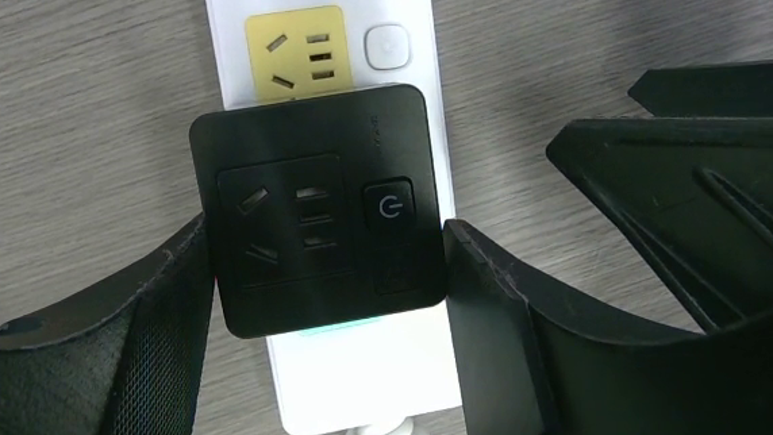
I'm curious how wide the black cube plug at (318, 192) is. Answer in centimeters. 5.7 cm.
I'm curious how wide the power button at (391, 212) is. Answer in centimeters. 1.3 cm.
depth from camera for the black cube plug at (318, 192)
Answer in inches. 5.2 in.
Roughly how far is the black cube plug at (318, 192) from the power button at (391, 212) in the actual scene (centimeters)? 1.9 cm.
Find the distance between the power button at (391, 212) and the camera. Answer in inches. 5.3 in.
